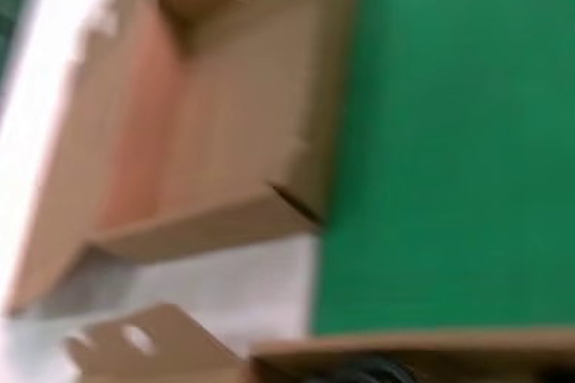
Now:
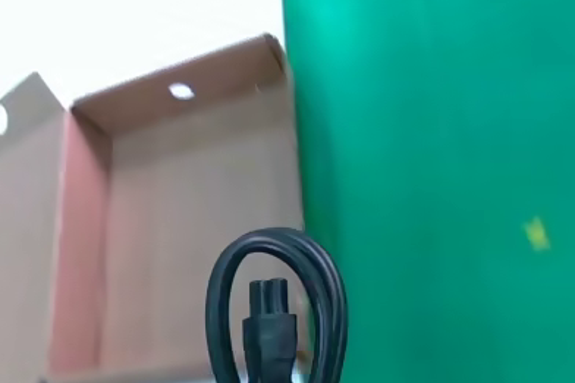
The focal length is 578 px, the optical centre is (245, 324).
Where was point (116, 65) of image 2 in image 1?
out of view
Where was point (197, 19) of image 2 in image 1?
out of view
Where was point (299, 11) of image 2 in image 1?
out of view
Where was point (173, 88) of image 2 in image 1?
out of view
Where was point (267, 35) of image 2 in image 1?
out of view
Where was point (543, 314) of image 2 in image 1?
out of view
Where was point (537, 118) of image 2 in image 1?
out of view
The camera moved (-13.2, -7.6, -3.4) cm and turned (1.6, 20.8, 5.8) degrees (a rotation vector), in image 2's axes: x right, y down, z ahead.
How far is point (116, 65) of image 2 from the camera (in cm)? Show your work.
Same point in image 1: out of view, so can't triangulate
Estimated depth ~ 49.4 cm
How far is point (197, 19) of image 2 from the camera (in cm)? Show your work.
Same point in image 1: out of view, so can't triangulate
Estimated depth ~ 48.1 cm
